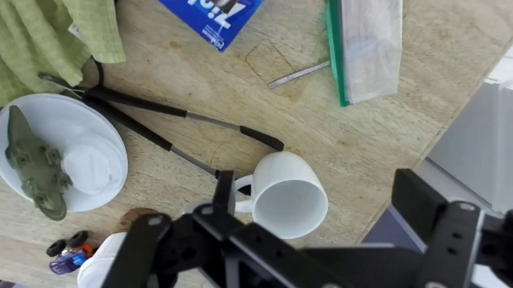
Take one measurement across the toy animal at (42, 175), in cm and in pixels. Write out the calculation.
Actual span ≈ 16.4 cm
Endpoints: (9, 108), (63, 218)
Apparent span = √((63 - 9)² + (218 - 108)²) = 123 px
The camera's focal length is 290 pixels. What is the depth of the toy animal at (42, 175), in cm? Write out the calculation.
Depth = focal length · actual span / apparent span = 290 · 16.4 / 123 = 38.7 cm
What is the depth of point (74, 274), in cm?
51.9
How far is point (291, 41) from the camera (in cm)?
37.9
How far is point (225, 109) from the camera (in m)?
0.410
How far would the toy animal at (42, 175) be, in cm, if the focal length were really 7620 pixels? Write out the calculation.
Depth = focal length · actual span / apparent span = 7620 · 16.4 / 123 = 1016.0 cm
